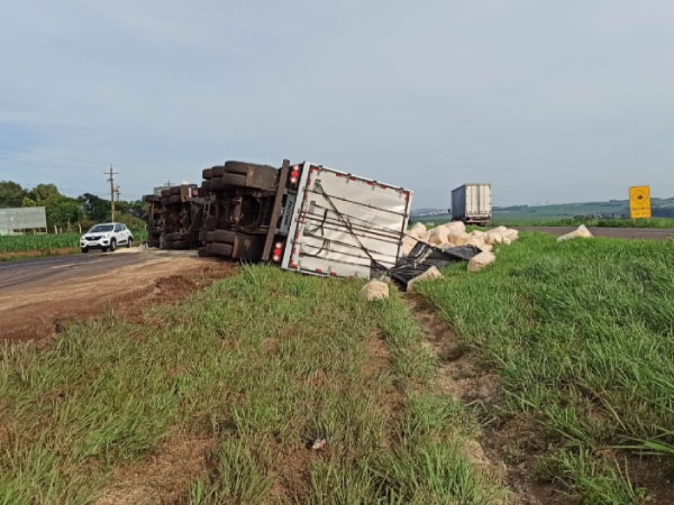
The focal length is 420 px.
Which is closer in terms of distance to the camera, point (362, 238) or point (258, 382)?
point (258, 382)

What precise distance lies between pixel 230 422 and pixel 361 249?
7925 mm

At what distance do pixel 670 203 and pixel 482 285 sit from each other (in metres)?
89.2

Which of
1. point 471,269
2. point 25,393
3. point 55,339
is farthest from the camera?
point 471,269

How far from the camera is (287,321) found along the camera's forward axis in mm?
6251

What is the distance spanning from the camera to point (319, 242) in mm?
10478

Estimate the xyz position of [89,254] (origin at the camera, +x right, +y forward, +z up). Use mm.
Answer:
(-14606, 25463, -101)

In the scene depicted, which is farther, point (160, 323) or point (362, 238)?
point (362, 238)

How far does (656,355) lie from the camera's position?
3.39m

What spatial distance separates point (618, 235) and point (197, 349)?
21771 millimetres

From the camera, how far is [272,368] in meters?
4.18

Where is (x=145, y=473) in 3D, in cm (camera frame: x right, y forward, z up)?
(-118, 266, -137)

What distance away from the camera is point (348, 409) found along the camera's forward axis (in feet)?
10.8

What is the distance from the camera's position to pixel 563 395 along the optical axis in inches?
126

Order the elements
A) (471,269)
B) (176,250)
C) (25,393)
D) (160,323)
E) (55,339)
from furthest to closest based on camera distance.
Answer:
(176,250) > (471,269) > (160,323) > (55,339) > (25,393)

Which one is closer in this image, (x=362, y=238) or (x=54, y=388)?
(x=54, y=388)

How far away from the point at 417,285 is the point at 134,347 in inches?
229

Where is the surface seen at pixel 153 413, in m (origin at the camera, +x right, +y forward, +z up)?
(-1.37, 3.20, -1.20)

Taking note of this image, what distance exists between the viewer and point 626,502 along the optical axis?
7.15ft

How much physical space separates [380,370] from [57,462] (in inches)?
108

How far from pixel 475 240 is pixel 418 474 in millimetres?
13561

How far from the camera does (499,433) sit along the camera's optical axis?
3.19m

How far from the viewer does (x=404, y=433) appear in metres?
3.05
